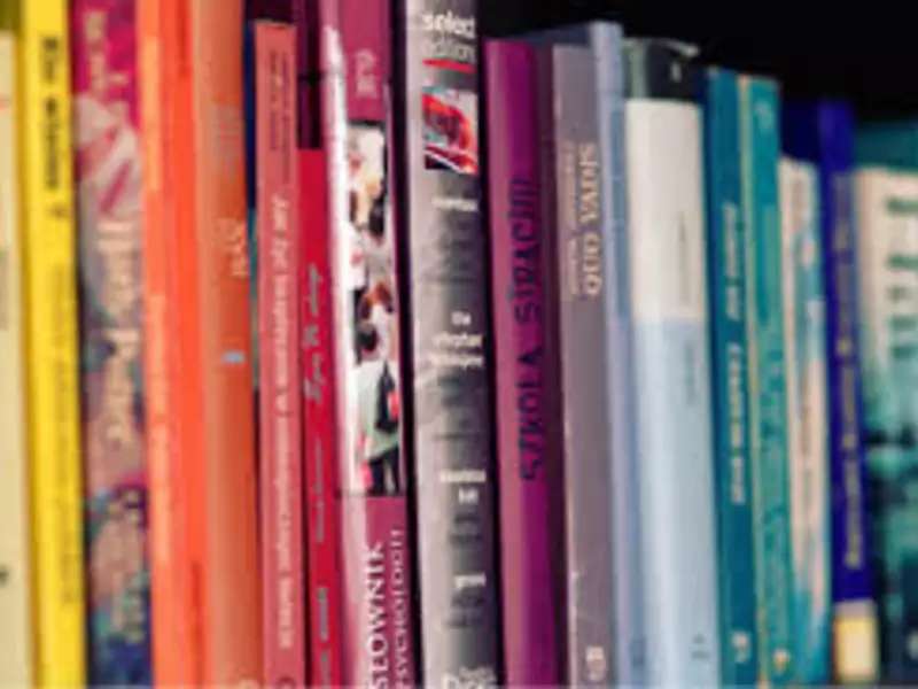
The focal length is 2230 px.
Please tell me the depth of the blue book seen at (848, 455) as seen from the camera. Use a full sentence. The image puts the blue book seen at (848, 455) at a depth of 709 millimeters.
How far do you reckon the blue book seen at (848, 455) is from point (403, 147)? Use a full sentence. The real-world distance between the blue book seen at (848, 455) and point (403, 147) is approximately 202 millimeters.
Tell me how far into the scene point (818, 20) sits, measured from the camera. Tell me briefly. Point (818, 20) sits 768 millimeters from the camera.
